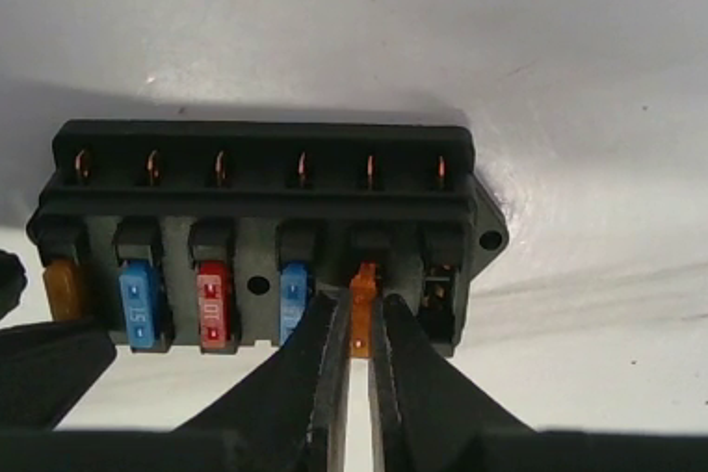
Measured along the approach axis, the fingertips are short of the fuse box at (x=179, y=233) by 15 millimeters.
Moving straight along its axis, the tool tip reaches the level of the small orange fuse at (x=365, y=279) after 5 millimeters.
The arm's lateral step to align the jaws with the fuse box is 35 millimeters left.
